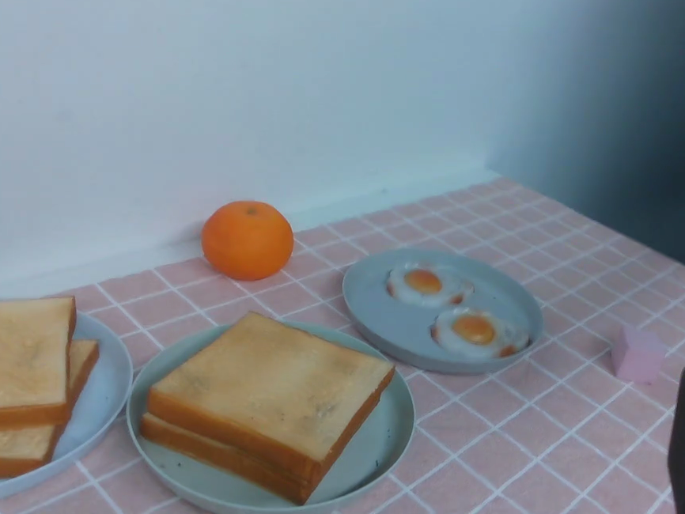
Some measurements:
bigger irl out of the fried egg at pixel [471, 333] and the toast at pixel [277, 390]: the toast
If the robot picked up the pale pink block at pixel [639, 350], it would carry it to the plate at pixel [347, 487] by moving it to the left in the frame.
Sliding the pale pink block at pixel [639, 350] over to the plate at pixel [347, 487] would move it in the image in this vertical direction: down.
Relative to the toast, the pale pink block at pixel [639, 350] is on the right in the image.
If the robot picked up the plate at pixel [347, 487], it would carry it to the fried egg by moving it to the right in the frame.
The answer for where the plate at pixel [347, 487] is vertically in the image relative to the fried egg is down.
